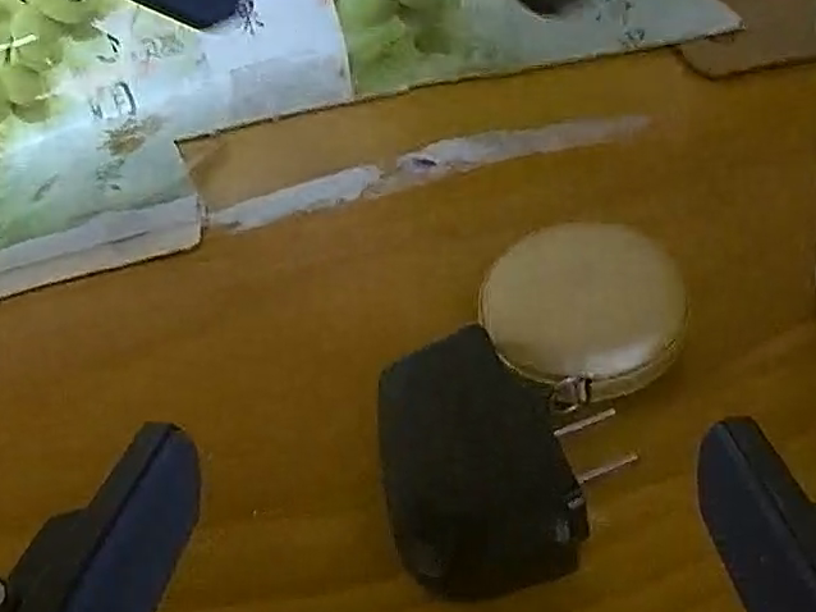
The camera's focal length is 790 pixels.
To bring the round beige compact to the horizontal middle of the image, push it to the left.
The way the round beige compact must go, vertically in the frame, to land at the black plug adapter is down.
